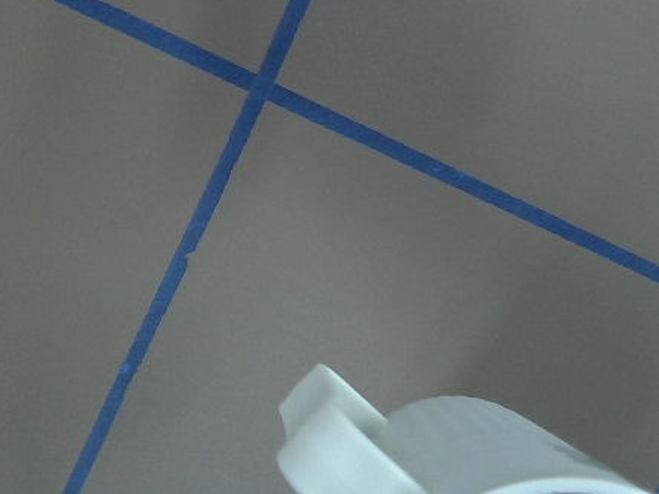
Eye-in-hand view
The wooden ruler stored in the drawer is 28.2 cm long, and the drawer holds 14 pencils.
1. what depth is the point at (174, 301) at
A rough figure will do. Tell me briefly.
403 mm.
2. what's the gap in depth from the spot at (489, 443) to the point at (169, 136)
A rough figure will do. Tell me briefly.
Approximately 206 mm.
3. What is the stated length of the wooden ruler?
28.2 cm
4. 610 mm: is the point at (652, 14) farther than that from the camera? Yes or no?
No.
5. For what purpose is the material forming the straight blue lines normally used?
It is normally used for marking out areas or sticking things in place.
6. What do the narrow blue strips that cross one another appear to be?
They appear to be strips of adhesive tape.
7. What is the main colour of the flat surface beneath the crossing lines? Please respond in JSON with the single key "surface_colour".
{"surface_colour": "grey"}
